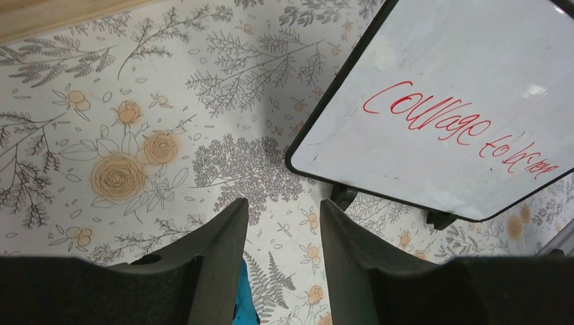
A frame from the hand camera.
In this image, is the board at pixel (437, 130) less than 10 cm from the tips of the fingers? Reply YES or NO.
NO
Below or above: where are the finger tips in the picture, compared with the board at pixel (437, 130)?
below
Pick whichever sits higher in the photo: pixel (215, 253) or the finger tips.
the finger tips
